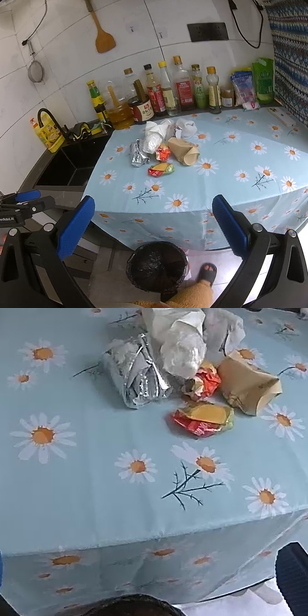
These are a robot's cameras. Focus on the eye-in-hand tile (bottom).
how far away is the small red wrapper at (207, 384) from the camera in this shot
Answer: It's 38.8 cm away.
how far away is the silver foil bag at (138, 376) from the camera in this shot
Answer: It's 35.9 cm away.
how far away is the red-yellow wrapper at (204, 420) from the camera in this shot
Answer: It's 37.4 cm away.
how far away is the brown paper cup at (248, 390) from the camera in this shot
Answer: It's 40.1 cm away.
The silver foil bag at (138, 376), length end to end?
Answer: 8.0 cm end to end.
